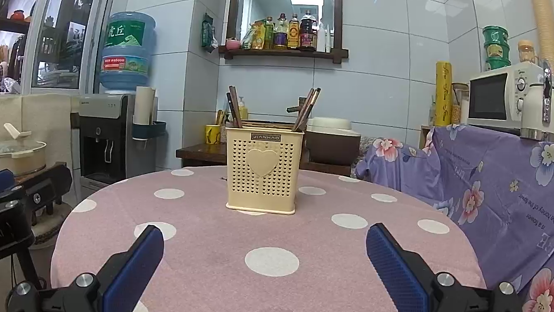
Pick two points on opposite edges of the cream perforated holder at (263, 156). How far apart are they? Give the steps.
Actual size ≈ 13.0 cm
Opposite edges: (227, 165), (297, 173)
Size in pixels = √((297 - 227)² + (173 - 165)²) = 70 px
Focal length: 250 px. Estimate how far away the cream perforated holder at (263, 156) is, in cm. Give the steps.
Distance from the camera = focal length × actual size / size in pixels = 250 × 13.0 / 70 = 46.4 cm
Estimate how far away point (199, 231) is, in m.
0.371
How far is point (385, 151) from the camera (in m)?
0.952
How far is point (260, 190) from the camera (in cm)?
47.0
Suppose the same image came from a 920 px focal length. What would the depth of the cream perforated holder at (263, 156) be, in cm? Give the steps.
Distance from the camera = focal length × actual size / size in pixels = 920 × 13.0 / 70 = 170.9 cm
